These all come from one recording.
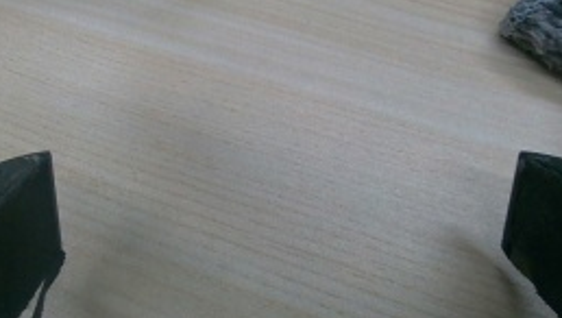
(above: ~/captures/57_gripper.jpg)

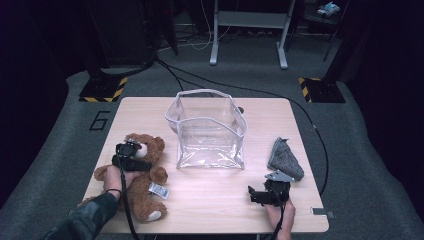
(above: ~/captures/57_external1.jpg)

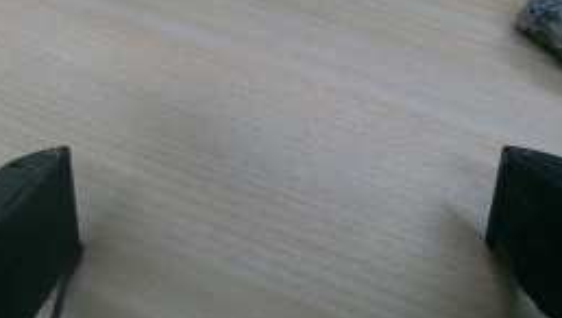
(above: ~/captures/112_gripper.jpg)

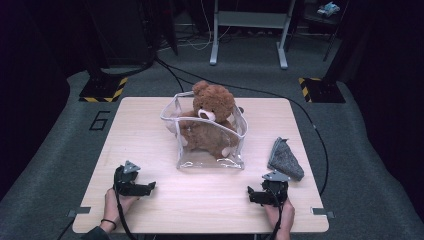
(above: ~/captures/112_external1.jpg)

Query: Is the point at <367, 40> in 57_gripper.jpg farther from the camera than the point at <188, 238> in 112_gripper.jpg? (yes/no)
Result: Yes.
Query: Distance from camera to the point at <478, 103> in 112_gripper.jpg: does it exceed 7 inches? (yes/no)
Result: No.
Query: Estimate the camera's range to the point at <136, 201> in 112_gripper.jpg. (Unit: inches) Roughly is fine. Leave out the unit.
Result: 4
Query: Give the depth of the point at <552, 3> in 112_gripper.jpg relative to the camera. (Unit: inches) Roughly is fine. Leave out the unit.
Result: 5
